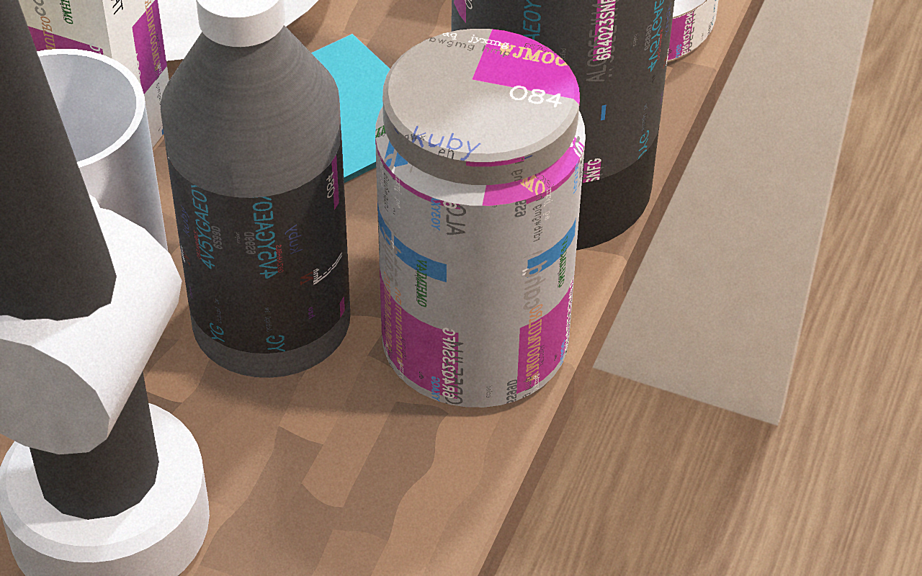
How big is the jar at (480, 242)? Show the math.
True size ≈ 14.8 cm
Edges: (480, 29), (480, 407)
Size in the image = 407 - 29 = 378 px
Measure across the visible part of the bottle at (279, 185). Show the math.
True size ≈ 6.3 cm
Edges: (172, 192), (343, 182)
Size in the image = sqrt((343 - 172)^2 + (192 - 182)^2) = 171 px
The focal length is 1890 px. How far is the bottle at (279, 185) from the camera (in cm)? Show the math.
Distance = focal length * true size / size in the image = 1890 * 6.3 / 171 = 69.6 cm
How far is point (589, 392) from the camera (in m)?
1.80
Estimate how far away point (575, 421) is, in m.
1.78
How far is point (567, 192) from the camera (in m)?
0.67
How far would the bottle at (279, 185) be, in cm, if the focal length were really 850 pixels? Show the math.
Distance = focal length * true size / size in the image = 850 * 6.3 / 171 = 31.3 cm
